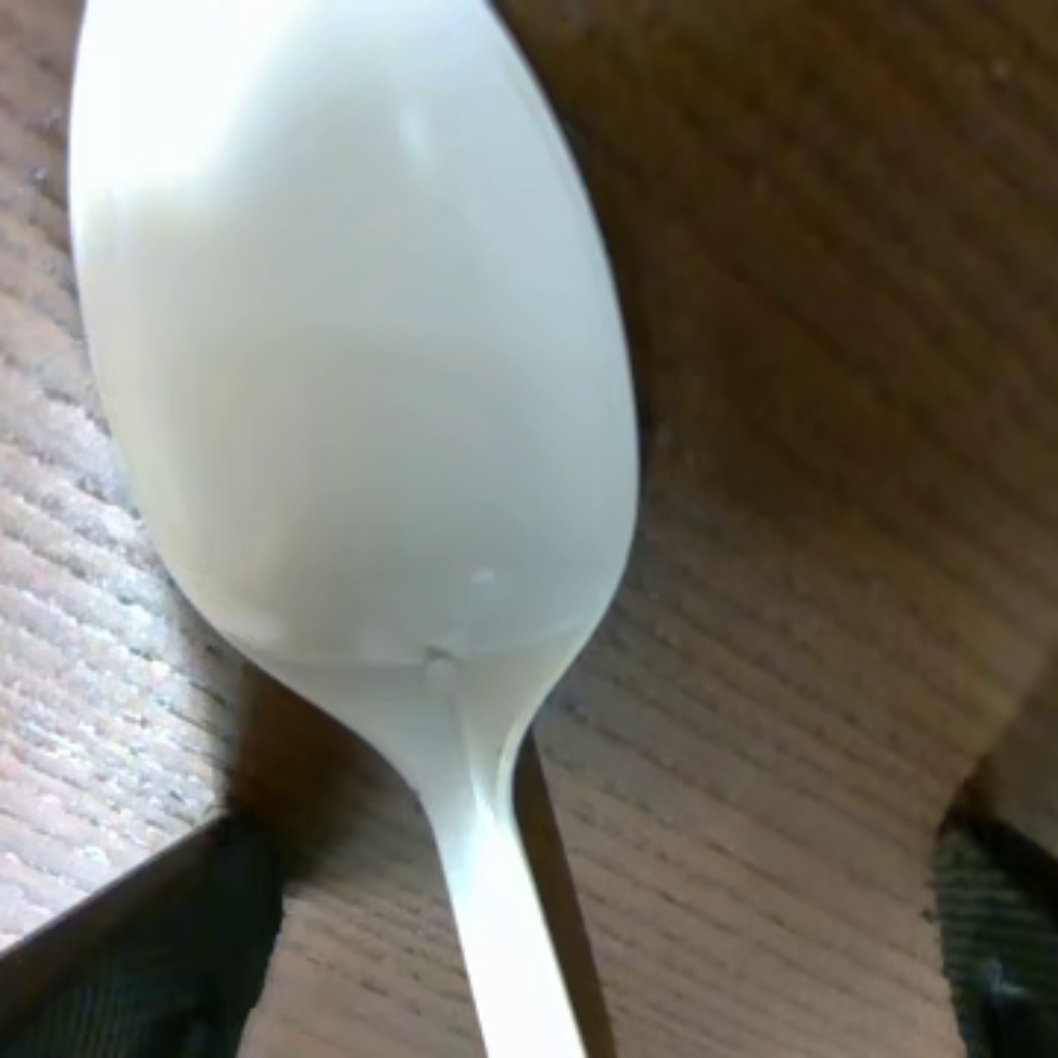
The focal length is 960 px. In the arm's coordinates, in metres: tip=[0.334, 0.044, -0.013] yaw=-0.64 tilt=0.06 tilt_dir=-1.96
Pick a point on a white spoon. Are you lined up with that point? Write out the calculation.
White spoon: pixel (348, 289)
Spot straight below the gripper: (586, 861)
Gap right in the image ≈ -0.017 m
Gap up in the image ≈ 0.057 m
Image right, in the arm's axes = (cos(yaw), sin(yaw)) = (cos(-0.64), sin(-0.64)) = (0.802, -0.597)
Image up, in the arm's axes = (-sin(yaw), cos(yaw)) = (0.597, 0.802)
Move = gap right · image right + gap up · image up = -0.017 · (0.802, -0.597) + 0.057 · (0.597, 0.802) = (0.020, 0.056) m
Target = tip + move = (0.334, 0.044) + (0.020, 0.056) = (0.354, 0.100) m
Length of the move = √(0.020² + 0.056²) = 0.059 m
Lined up (within 0.02 m)? 0.059 ≥ 0.02, so no
